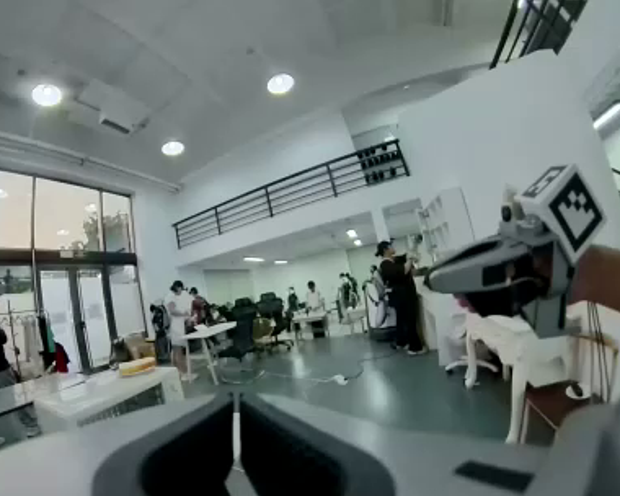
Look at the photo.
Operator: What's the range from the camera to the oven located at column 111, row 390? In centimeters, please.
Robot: 47.4
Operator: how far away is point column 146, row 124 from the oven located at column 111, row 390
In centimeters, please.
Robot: 603.5
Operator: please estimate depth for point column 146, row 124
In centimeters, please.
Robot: 450.8
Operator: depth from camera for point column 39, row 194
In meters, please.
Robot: 2.930
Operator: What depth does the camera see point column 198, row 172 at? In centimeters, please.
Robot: 632.2
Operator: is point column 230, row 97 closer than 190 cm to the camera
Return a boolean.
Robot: false
